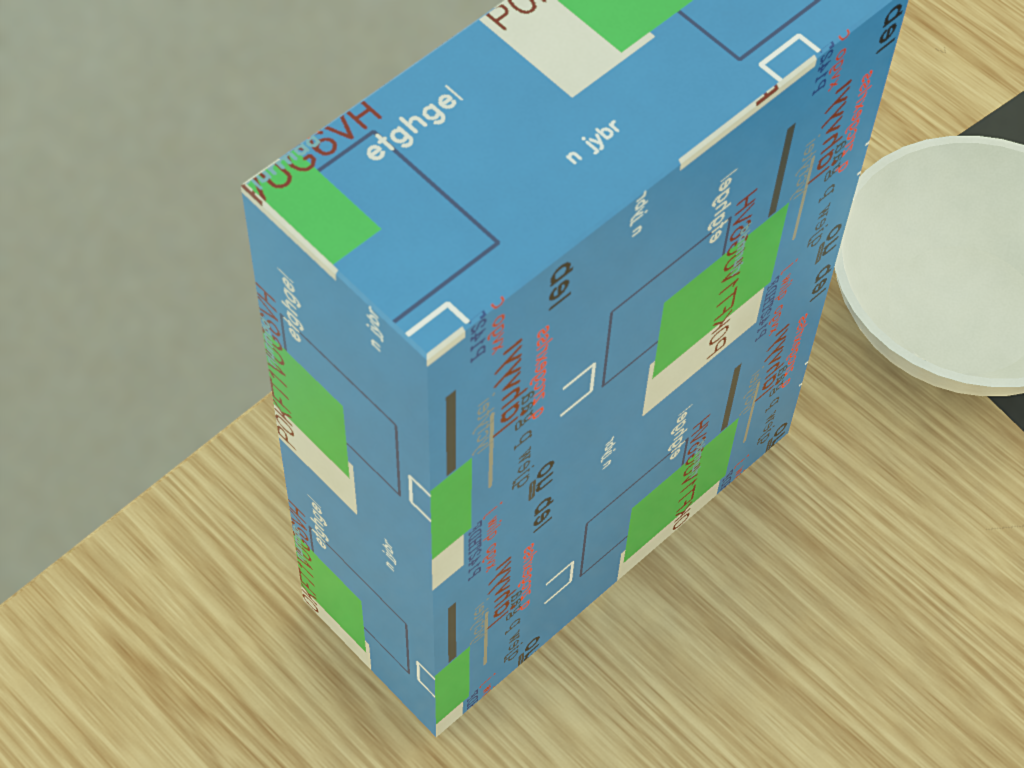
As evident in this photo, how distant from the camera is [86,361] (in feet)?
3.897

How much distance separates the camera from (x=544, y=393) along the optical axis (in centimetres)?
48.7

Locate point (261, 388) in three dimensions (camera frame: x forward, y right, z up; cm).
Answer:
(137.2, -16.6, -0.3)

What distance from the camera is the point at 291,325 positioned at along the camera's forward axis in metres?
0.480

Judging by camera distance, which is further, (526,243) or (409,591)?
(409,591)

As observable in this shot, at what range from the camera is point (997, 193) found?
694mm

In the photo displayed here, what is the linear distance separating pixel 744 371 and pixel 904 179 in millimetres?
135

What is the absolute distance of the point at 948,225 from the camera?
69.9 centimetres

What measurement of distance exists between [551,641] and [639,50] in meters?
0.220

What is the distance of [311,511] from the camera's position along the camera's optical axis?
564 millimetres

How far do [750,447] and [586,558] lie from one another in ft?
0.251

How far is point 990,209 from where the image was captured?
0.696 meters

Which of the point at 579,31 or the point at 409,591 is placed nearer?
the point at 579,31

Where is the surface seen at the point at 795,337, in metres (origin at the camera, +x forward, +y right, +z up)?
(0.602, 0.082, 0.014)

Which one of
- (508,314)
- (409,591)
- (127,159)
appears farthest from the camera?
(127,159)

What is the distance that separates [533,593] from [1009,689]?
152 millimetres

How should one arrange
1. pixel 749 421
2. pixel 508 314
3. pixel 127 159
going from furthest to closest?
pixel 127 159
pixel 749 421
pixel 508 314

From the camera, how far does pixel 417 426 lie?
45.6 cm

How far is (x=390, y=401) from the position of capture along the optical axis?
46.0 cm

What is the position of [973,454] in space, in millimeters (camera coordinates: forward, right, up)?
(663, 148, -23)

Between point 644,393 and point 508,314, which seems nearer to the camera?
point 508,314

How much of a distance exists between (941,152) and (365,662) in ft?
0.835

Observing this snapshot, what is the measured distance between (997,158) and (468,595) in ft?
0.850
